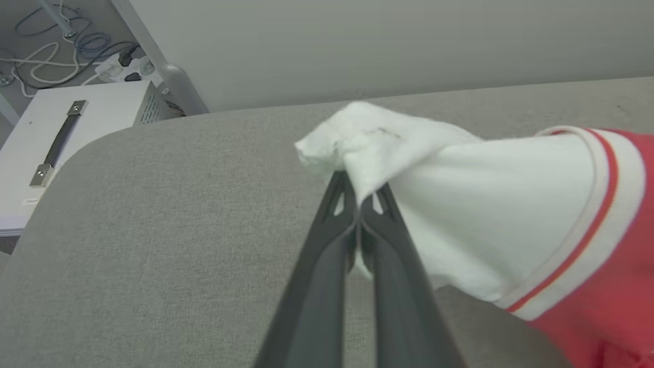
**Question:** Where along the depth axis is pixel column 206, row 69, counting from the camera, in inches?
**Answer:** 24.0 inches

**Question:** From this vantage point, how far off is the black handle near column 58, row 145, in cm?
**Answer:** 63.5 centimeters

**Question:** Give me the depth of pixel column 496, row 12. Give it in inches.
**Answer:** 18.7 inches

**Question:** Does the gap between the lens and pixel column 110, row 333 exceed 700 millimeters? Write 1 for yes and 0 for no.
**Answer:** 0

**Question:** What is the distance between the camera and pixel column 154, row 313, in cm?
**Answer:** 27.6 centimeters

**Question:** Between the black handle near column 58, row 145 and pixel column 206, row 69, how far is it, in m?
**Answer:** 0.313 meters

